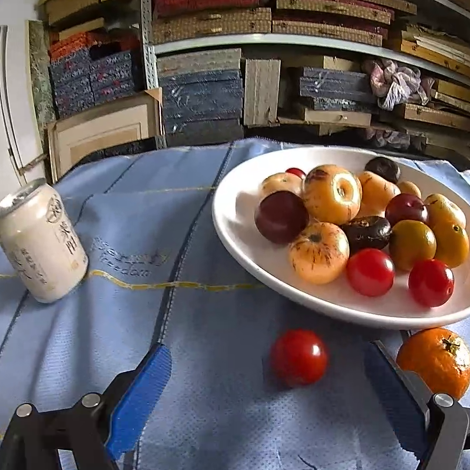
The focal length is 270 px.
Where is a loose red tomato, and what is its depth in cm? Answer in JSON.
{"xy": [299, 357], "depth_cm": 12.1}
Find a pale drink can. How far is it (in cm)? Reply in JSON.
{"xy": [40, 241], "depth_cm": 13.6}
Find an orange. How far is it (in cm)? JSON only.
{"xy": [435, 363], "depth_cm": 10.3}
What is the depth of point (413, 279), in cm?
15.5
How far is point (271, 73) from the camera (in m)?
0.992
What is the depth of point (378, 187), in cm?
21.6
